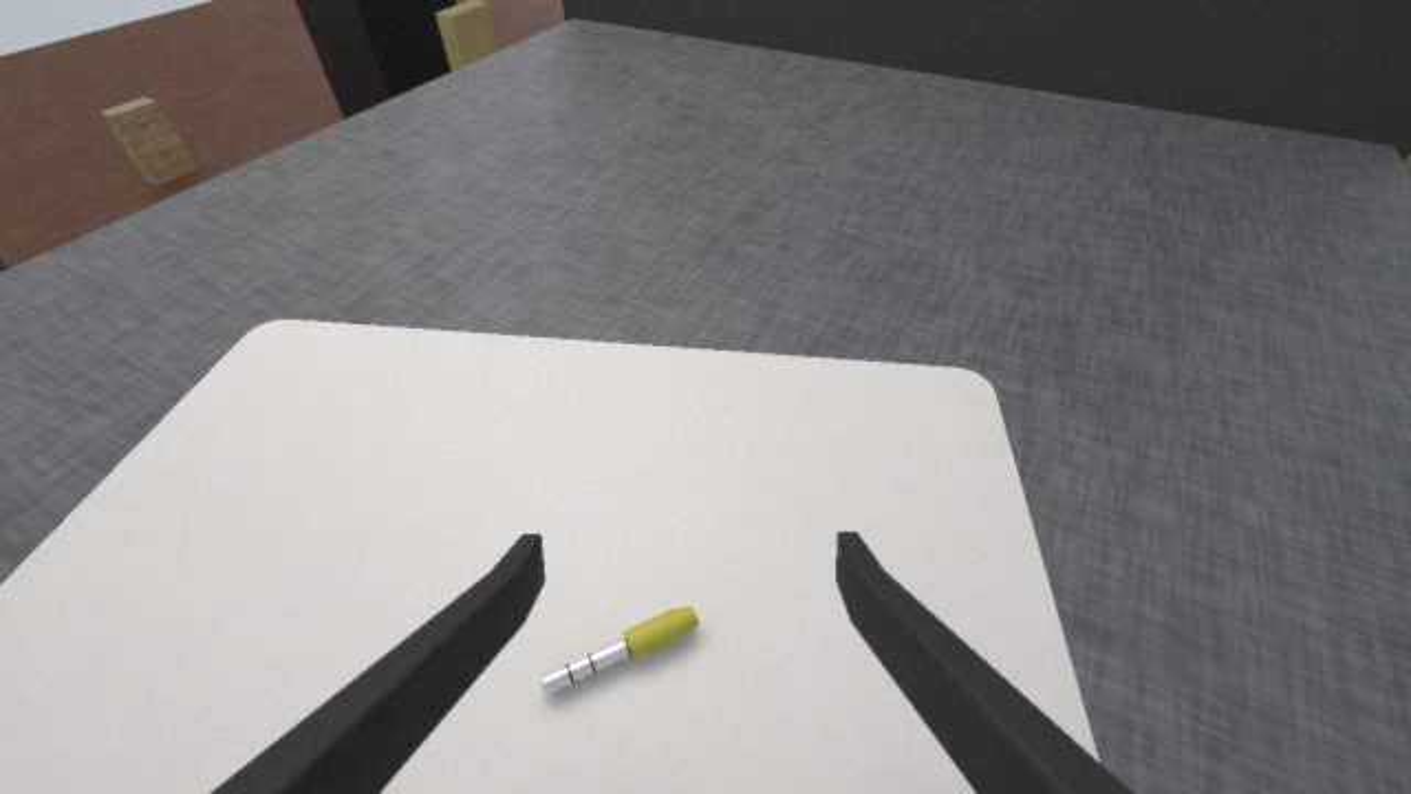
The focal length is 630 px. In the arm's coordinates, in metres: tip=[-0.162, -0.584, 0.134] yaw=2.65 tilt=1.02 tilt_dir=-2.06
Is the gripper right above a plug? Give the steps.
Plug: pixel (627, 647)
Where the gripper would land if lowered vertically: (696, 674)
Gap right in the picture ≈ -0.023 m
Gap up in the picture ≈ 0.006 m
Picture right, in the arm's axes = (cos(yaw), sin(yaw)) = (cos(2.65), sin(2.65)) = (-0.882, 0.472)
Picture up, in the arm's axes = (-sin(yaw), cos(yaw)) = (-0.472, -0.882)
Move = gap right * picture right + gap up * picture up = -0.023 * (-0.882, 0.472) + 0.006 * (-0.472, -0.882) = (0.017, -0.016) m
New position = tip + move = (-0.162, -0.584) + (0.017, -0.016) = (-0.145, -0.600) m
Length of the move = sqrt(0.017^2 + (-0.016)^2) = 0.023 m
Lined up (within 0.02 m)? 0.023 >= 0.02, so no
